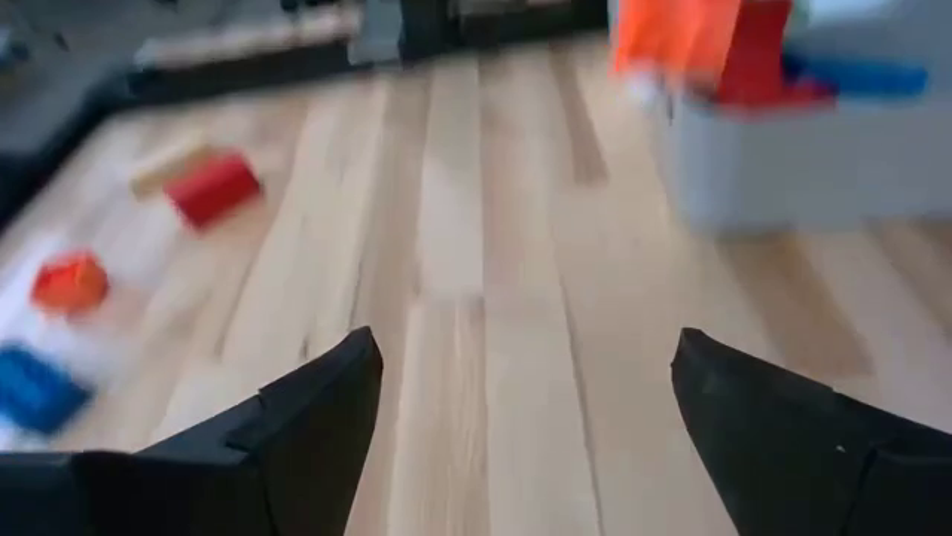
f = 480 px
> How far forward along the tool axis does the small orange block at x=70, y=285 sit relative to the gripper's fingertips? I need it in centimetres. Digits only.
19.0
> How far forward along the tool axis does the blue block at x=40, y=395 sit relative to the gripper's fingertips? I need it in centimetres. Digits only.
11.9
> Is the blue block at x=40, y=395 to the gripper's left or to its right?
left
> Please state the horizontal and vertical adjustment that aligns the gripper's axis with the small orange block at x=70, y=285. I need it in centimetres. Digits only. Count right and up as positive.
-27.7, -5.8
